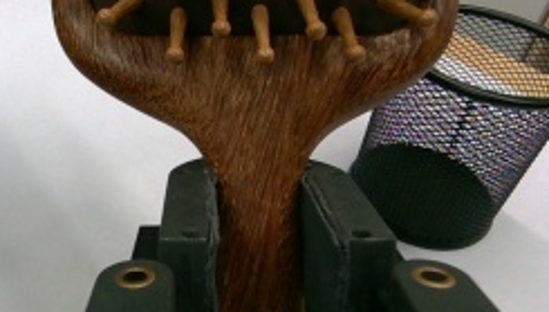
### Is point (45, 223) located more distant from the camera compared to point (50, 84)?
No

### How far do you reckon point (193, 79) is from point (88, 43)?
The distance is about 2.0 centimetres.

### How much distance lies between point (529, 5) and point (252, 108), point to point?
Best guess: 149.4 centimetres.

### how far away is point (193, 79) from the camera in this shot
It's about 8.5 centimetres away.

### What distance separates point (88, 43) from the camera?
Somewhere near 8.4 centimetres.

### Say which is more distant from the camera: point (529, 5) or point (36, 248).
That would be point (529, 5).

### What's the depth of point (252, 108) in this frame?
Roughly 8.6 centimetres from the viewpoint.

